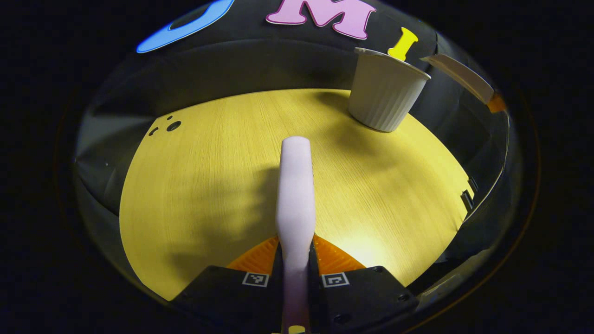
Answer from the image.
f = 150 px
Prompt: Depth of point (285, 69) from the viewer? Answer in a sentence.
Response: From the lens, point (285, 69) is about 14.0 inches away.

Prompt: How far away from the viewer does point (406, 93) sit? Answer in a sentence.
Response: Point (406, 93) lies at roughly 8.3 inches from the camera.

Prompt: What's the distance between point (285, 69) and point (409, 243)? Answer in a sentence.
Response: Point (285, 69) and point (409, 243) sit about 22.4 inches from each other.

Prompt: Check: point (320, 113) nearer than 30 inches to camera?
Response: Yes.

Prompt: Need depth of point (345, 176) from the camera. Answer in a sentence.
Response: The z-distance from the camera to point (345, 176) is 9.9 inches.

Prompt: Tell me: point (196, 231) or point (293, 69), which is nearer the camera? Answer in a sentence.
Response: Between point (196, 231) and point (293, 69), the one closer to the camera is point (196, 231).

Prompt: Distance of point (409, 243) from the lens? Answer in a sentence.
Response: The camera depth at point (409, 243) is 6.6 inches.

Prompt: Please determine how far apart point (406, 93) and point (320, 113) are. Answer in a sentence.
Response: Going straight from point (406, 93) to point (320, 113) covers 9.1 inches.

